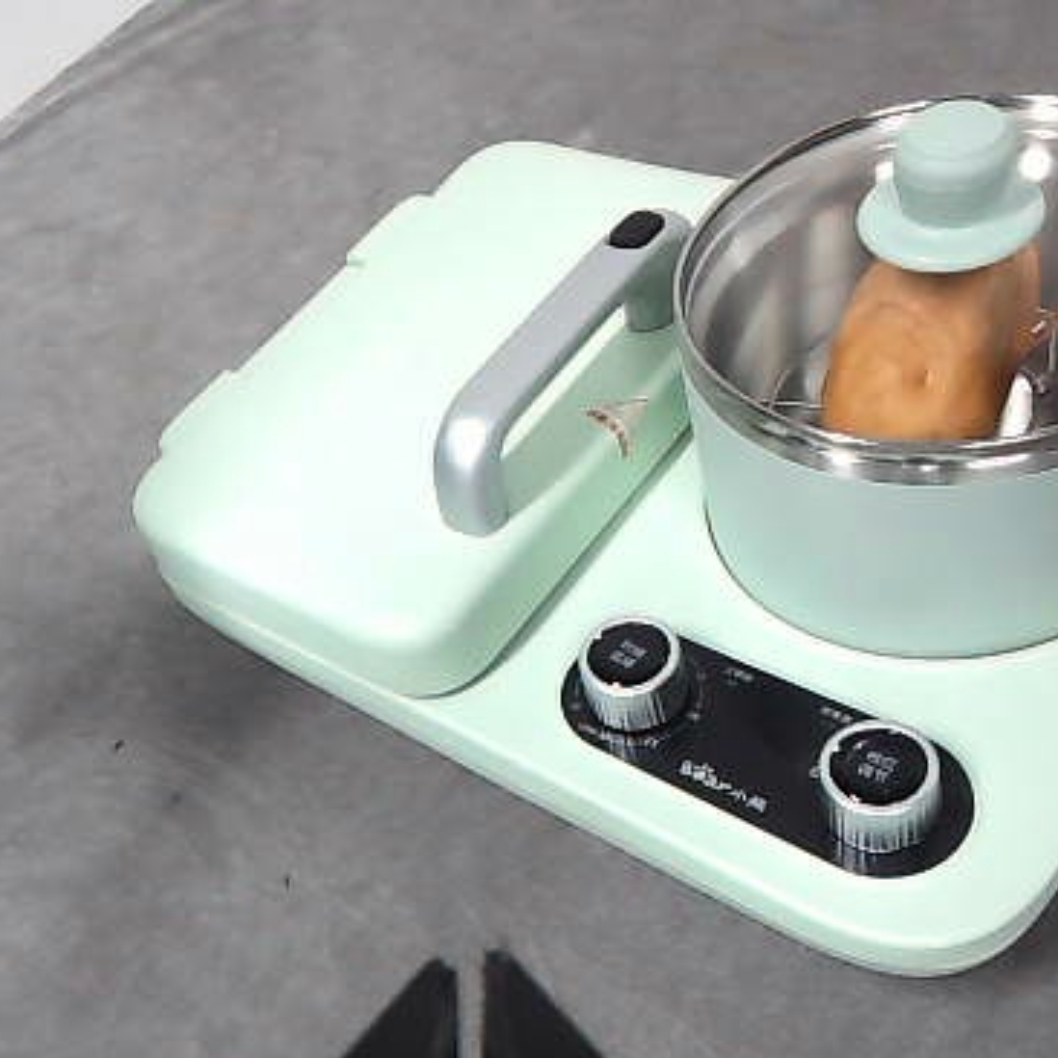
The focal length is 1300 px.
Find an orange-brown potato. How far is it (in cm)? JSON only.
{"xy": [932, 348], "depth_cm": 37.3}
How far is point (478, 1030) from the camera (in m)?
0.429
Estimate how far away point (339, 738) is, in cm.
51.6
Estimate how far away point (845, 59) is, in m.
0.702
